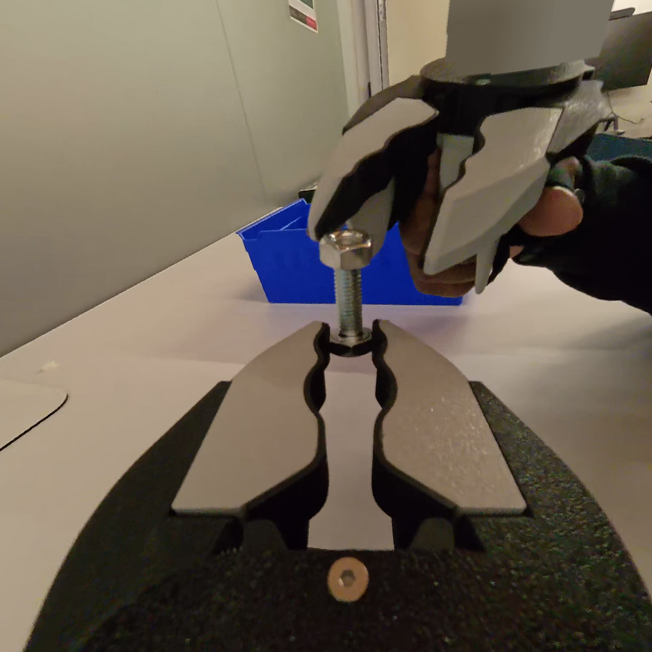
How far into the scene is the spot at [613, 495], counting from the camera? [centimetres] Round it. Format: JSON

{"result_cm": 17}

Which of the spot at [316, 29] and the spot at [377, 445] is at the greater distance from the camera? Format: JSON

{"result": "spot at [316, 29]"}

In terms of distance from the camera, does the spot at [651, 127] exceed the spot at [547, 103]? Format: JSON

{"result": true}

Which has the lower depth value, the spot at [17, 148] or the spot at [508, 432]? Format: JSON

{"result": "spot at [508, 432]"}

